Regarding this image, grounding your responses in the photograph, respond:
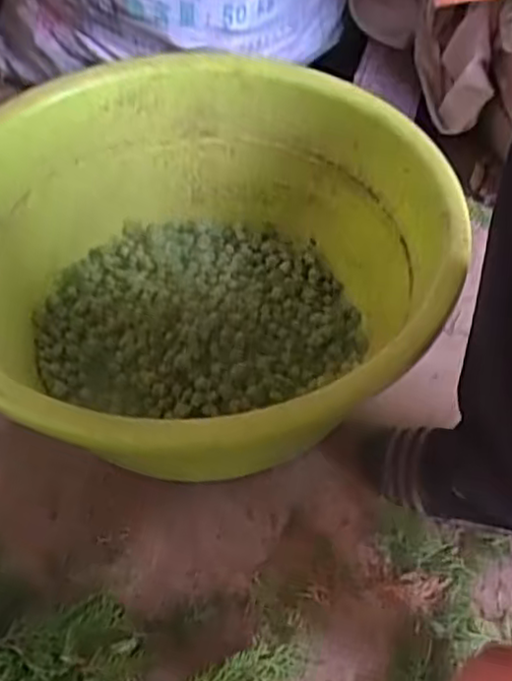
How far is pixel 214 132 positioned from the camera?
0.77 meters

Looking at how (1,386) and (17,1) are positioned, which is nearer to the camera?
(1,386)

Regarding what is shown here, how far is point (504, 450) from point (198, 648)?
0.30m

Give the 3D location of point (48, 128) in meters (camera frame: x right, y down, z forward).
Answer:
(-0.194, -0.196, 0.699)

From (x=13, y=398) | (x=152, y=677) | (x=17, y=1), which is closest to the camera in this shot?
(x=13, y=398)

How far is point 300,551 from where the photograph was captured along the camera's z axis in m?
0.61

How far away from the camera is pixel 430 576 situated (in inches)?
23.18

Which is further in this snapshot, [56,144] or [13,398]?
[56,144]

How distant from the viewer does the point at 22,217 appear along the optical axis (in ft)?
2.33

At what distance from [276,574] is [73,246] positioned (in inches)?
16.18

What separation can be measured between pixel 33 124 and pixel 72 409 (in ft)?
1.09

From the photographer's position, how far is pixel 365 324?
0.73 meters

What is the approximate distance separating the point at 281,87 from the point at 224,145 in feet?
0.30

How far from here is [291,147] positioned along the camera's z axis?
762 mm

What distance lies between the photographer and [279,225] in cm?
80.6

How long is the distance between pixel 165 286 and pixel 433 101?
1.431 ft

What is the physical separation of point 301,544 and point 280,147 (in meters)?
0.41

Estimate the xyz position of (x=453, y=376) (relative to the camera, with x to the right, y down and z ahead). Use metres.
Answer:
(0.207, 0.038, 0.725)

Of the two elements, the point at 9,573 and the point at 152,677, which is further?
the point at 9,573

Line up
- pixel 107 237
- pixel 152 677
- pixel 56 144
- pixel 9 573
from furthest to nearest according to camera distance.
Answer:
1. pixel 107 237
2. pixel 56 144
3. pixel 9 573
4. pixel 152 677

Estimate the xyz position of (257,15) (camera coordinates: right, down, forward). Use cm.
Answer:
(0.3, -35.4, 82.7)

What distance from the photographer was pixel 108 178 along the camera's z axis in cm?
76.4

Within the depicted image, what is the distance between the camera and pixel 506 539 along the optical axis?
1.994 ft
